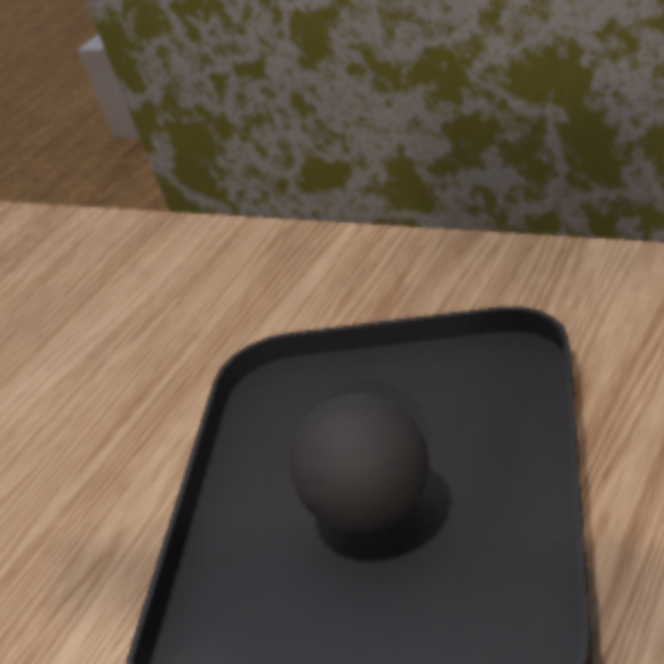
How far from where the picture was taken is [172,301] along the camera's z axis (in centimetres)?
62.0

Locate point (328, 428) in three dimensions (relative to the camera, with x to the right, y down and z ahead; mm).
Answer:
(-1, 37, 406)

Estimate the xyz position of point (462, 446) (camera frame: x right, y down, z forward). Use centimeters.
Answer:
(5.7, 5.0, 46.0)

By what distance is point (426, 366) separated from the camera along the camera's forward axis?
511 millimetres

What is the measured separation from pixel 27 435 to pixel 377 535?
216 millimetres

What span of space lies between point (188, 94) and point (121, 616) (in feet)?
2.32

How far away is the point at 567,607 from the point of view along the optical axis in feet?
1.24

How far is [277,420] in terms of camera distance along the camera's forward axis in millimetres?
506

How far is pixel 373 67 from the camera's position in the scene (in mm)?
931

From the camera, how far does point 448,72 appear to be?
899 mm

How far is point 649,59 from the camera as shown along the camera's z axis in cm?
81.1

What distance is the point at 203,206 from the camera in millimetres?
1136
